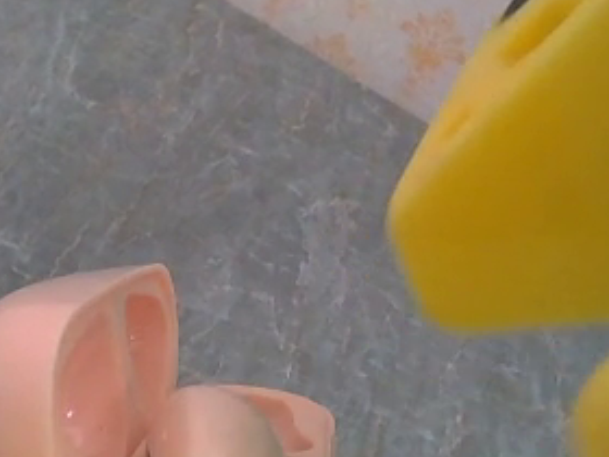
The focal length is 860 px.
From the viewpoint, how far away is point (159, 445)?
0.253 feet

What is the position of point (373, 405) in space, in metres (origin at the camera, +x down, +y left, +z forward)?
(0.085, -0.032, 0.418)

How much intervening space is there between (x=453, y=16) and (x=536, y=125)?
622 millimetres

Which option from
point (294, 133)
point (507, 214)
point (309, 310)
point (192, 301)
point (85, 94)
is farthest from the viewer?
point (294, 133)

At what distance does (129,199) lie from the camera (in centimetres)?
46.5

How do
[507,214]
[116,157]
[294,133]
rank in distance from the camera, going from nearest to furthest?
[507,214] → [116,157] → [294,133]

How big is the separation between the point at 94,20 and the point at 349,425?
0.355m

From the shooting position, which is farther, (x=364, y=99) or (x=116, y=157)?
(x=364, y=99)

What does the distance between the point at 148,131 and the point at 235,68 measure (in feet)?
0.408

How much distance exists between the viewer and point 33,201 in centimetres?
43.3

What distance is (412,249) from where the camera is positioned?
0.298 feet

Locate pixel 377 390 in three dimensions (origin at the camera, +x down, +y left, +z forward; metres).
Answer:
(0.079, -0.035, 0.427)

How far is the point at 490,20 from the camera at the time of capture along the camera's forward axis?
67.4 centimetres

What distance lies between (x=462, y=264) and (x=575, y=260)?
0.039 ft

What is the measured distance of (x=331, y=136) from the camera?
0.599 m

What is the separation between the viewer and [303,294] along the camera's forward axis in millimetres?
461

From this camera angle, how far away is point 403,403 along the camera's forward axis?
42.8 cm

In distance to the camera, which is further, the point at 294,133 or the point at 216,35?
the point at 216,35

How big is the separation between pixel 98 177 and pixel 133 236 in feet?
0.160

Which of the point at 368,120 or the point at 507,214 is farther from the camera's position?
the point at 368,120

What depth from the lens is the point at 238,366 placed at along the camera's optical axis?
402 mm

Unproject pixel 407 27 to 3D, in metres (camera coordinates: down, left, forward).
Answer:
(-0.161, -0.081, 0.705)
